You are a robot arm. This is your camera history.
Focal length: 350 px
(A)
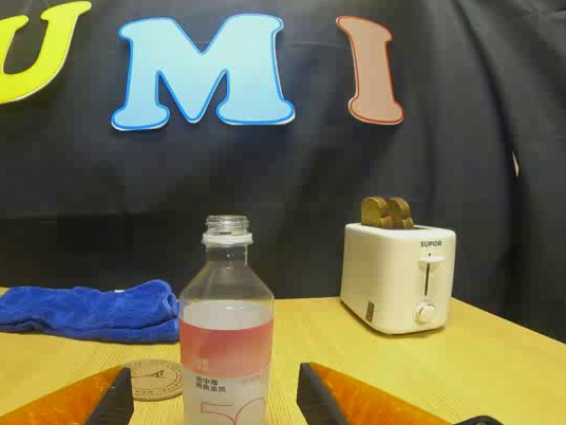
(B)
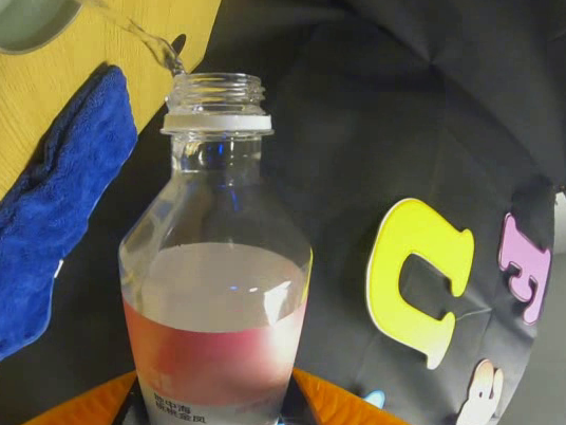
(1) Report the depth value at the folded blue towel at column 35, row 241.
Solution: Its depth is about 24.1cm.
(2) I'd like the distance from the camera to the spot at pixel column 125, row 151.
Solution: Depth: 36.4cm.
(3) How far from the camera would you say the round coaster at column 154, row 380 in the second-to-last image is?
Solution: Looks like 27.9cm.
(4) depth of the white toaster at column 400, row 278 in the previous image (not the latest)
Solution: I'd estimate 39.9cm.
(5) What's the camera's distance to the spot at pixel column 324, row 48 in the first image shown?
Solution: About 61.8cm.
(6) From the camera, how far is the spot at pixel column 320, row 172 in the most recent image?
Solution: Estimated at 53.1cm.
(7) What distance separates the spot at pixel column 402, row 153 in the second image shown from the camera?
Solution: Maybe 54.7cm.
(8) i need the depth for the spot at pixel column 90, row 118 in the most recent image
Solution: 24.8cm or so.
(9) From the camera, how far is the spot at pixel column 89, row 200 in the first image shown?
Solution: 56.2cm.
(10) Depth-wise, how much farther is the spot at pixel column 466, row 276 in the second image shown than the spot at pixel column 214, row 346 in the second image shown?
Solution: Roughly 53.1cm farther from the camera.
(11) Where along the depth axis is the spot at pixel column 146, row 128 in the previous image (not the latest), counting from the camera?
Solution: Maybe 57.4cm.
